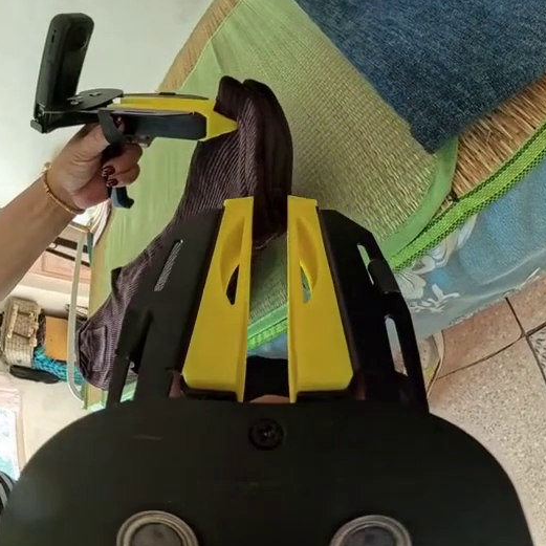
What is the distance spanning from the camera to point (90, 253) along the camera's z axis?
1.406m

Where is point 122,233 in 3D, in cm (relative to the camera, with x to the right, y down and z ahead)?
(-52.6, -12.1, 93.5)

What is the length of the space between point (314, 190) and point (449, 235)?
0.150 m

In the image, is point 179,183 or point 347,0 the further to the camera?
point 179,183

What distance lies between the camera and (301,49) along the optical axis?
33.7 centimetres

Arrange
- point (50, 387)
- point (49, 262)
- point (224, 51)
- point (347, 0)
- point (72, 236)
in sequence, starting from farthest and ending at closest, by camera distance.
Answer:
1. point (50, 387)
2. point (49, 262)
3. point (72, 236)
4. point (224, 51)
5. point (347, 0)

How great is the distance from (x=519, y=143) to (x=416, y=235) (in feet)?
0.325

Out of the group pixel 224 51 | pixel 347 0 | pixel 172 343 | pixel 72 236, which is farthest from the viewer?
pixel 72 236

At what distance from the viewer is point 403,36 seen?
16.6cm

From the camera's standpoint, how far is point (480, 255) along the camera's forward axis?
19.7 centimetres

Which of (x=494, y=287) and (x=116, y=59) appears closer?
(x=494, y=287)

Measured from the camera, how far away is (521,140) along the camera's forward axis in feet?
0.453

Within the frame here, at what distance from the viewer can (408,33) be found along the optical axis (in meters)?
0.162

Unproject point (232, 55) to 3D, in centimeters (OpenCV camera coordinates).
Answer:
(-8.9, -46.2, 50.8)

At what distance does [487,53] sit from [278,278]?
0.262 meters

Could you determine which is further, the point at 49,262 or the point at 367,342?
the point at 49,262

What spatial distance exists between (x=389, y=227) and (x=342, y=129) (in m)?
0.125

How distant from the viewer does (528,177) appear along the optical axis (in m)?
0.142

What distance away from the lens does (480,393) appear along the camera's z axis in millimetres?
629

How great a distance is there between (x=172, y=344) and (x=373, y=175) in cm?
22.7

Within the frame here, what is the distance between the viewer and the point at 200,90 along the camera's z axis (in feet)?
1.973

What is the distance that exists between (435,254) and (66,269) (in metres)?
2.537

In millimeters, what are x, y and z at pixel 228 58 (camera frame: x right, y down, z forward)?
(-97, -462, 518)
